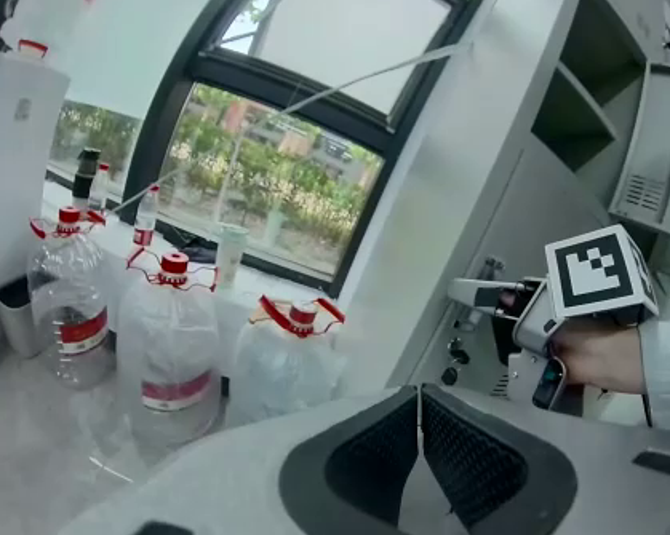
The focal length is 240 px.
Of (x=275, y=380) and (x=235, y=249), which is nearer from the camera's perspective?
(x=275, y=380)

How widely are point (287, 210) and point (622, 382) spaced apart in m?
1.040

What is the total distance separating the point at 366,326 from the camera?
0.466 meters

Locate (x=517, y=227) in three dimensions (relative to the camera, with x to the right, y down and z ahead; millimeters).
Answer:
(231, -54, 250)

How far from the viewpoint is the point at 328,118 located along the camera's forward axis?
2.762 ft

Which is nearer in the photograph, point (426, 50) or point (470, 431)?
point (470, 431)

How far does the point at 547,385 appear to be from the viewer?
5.04 inches

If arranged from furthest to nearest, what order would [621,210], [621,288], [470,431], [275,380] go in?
1. [275,380]
2. [621,210]
3. [621,288]
4. [470,431]

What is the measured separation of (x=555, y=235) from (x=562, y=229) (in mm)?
17

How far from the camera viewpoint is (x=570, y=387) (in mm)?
125

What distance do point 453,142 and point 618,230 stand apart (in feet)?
1.128

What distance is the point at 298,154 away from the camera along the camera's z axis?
91.7 cm

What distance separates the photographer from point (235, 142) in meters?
0.914

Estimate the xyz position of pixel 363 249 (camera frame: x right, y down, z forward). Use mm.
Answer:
(108, -68, 924)

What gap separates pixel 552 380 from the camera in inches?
4.98

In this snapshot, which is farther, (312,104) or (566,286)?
(312,104)

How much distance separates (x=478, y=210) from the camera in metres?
0.246

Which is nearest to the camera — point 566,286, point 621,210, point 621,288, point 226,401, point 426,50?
point 621,288

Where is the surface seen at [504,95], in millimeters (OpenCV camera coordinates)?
(224, -257, 244)

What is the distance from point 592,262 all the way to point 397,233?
393 mm

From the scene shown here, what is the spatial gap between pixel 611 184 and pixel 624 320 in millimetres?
412

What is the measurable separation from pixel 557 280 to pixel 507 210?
155 mm

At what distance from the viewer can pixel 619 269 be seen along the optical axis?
0.085m
